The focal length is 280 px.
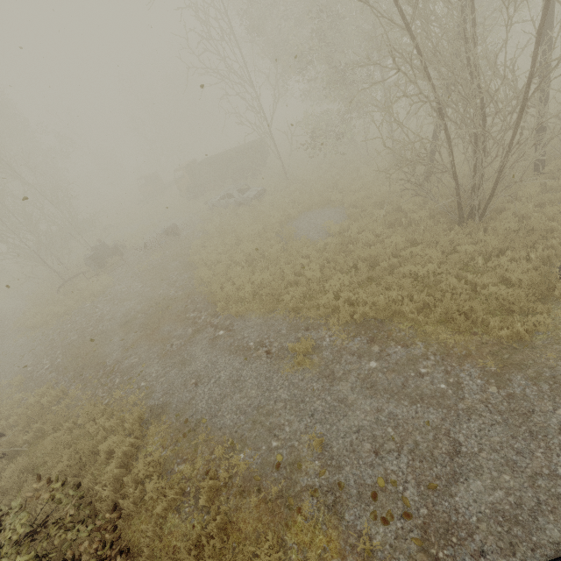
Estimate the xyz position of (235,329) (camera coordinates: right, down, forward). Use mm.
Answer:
(-1487, 1603, 9242)

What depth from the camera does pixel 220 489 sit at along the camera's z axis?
18.2ft

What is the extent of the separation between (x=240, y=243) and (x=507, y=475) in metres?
12.1

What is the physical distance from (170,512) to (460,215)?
427 inches

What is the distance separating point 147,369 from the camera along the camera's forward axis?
9.16 meters

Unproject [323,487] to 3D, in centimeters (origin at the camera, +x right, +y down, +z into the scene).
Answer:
(76, 370, 500)

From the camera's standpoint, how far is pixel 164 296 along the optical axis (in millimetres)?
12711

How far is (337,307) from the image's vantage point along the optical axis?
27.1 ft

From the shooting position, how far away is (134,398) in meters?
8.16

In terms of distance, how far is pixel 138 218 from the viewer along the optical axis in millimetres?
26922

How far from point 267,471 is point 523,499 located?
4.07 meters

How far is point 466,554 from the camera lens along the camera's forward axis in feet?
12.6

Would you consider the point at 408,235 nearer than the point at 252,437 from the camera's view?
No

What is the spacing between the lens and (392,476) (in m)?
4.79

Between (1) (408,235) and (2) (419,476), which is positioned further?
(1) (408,235)

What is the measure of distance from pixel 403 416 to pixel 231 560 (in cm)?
372

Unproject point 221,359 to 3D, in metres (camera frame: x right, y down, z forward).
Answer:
(-1.76, 2.36, 8.36)

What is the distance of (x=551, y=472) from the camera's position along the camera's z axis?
13.4 feet

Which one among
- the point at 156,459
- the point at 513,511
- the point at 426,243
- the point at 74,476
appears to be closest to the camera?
the point at 513,511

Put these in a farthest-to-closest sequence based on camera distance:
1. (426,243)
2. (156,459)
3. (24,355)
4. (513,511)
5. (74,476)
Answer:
(24,355), (426,243), (74,476), (156,459), (513,511)

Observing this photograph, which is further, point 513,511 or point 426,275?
point 426,275

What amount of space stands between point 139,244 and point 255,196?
9.26 m
